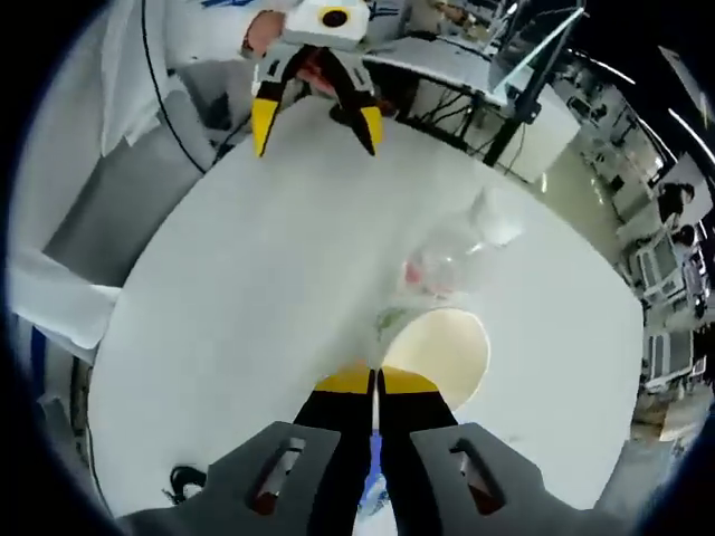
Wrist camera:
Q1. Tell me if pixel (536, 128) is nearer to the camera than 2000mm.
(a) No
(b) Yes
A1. b

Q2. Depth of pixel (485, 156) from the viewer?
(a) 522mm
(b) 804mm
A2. a

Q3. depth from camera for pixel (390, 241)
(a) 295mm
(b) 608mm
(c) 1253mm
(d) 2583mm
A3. a

